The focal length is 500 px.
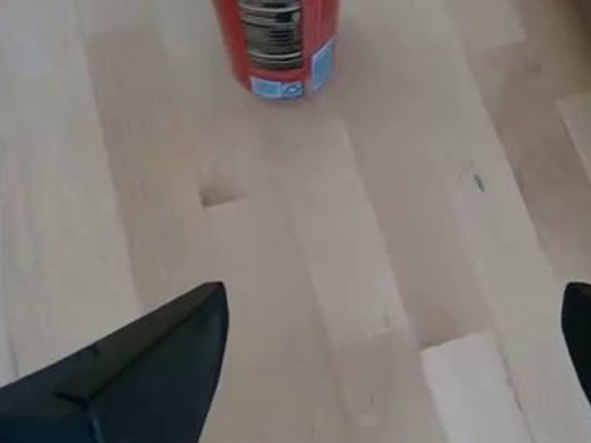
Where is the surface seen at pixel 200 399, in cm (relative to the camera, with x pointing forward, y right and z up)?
(9.1, -1.7, -3.2)

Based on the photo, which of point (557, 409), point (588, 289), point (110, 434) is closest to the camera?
point (110, 434)

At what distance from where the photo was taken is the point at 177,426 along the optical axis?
0.08 m

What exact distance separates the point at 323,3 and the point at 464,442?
0.24 meters

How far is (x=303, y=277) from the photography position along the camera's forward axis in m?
0.29

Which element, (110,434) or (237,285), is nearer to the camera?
(110,434)

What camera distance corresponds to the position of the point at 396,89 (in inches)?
12.42

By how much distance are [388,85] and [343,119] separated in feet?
0.12

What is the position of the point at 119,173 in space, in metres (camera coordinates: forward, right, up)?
(0.306, -0.102, 0.028)

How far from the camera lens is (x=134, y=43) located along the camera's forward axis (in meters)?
0.33

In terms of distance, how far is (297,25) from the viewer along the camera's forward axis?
0.762 ft

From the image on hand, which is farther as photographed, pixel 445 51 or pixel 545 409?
pixel 445 51

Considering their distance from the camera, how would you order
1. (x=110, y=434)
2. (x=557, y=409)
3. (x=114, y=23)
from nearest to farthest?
1. (x=110, y=434)
2. (x=557, y=409)
3. (x=114, y=23)

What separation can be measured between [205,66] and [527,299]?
244mm

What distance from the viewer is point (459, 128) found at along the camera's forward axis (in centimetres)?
30.8

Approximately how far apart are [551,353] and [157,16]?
320 millimetres

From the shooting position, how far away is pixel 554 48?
32.0cm

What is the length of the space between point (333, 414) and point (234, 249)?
0.11 metres

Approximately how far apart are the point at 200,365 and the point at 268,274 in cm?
19.9

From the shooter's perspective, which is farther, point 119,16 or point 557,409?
point 119,16

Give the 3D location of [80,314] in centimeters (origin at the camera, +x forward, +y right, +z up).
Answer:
(28.7, -11.6, -5.1)

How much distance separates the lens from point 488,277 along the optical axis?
28.5 centimetres

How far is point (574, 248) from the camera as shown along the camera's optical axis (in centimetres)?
28.7
